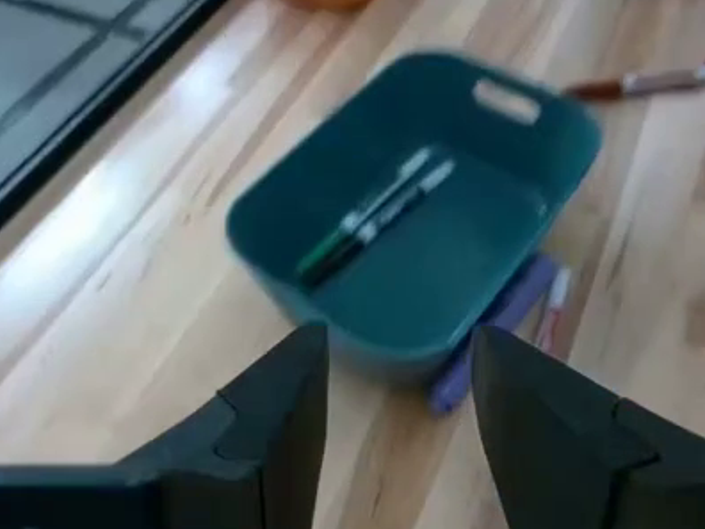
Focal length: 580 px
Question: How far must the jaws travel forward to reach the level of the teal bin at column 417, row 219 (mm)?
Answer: 286 mm

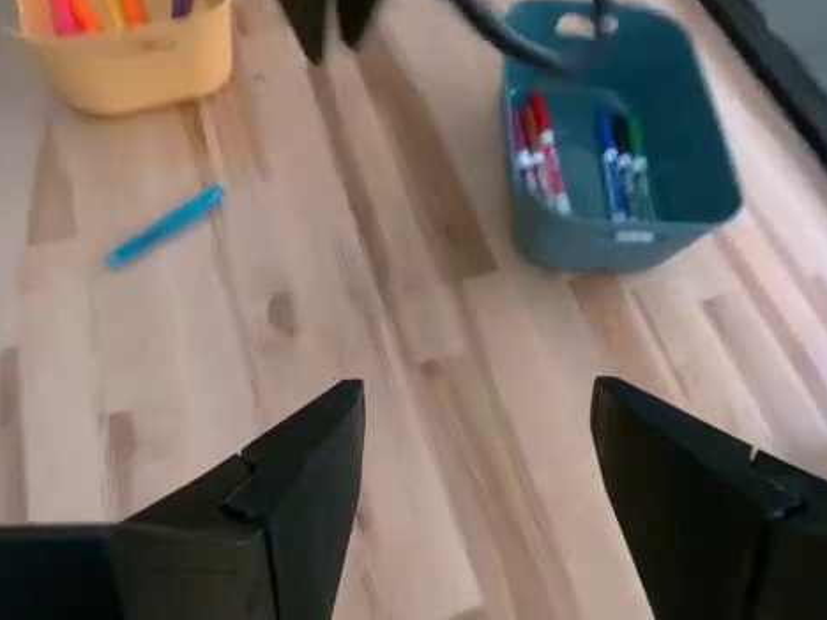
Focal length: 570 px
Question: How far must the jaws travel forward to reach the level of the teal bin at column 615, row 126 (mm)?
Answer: 402 mm

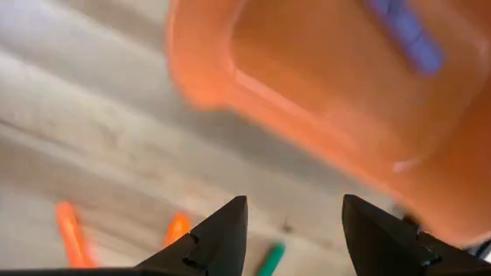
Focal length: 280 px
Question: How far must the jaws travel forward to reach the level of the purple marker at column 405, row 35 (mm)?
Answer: 103 mm

